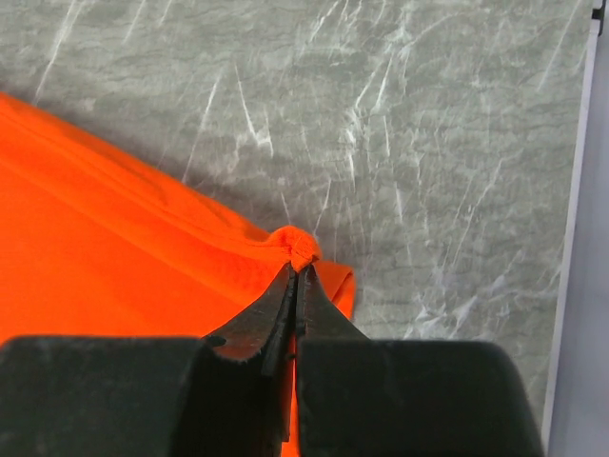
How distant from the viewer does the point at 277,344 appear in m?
0.077

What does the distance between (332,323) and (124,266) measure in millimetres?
199

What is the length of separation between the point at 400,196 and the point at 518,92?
104 millimetres

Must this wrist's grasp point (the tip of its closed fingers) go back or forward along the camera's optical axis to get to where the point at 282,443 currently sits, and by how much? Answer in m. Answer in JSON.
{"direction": "back", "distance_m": 0.070}

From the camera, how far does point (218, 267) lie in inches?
9.20

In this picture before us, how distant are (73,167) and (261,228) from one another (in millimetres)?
127

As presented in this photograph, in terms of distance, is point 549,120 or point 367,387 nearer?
point 367,387

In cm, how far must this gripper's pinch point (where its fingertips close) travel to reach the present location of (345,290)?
9.4

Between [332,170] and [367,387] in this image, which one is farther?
[332,170]

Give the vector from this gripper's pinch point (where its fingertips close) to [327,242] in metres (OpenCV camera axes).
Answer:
(0.016, -0.008, 0.096)

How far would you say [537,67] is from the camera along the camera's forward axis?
245 millimetres

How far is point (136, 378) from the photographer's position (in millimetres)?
32

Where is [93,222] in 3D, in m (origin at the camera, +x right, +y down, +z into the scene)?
(-0.142, -0.003, 0.241)

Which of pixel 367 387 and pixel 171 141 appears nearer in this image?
pixel 367 387

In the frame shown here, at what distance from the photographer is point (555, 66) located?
0.245 metres

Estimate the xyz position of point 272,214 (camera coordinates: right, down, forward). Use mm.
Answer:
(-26, -8, 246)

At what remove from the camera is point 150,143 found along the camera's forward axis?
0.249 m

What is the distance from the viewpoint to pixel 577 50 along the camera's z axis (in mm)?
244

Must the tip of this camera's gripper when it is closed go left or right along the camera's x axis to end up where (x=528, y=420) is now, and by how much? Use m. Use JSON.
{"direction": "right", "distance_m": 0.023}

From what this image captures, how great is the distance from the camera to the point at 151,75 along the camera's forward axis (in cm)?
24.9

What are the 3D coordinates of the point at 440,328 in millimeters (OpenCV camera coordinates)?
(83, 67, 243)

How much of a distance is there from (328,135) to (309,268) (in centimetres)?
13.3

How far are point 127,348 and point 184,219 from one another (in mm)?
206

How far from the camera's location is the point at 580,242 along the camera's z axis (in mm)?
242
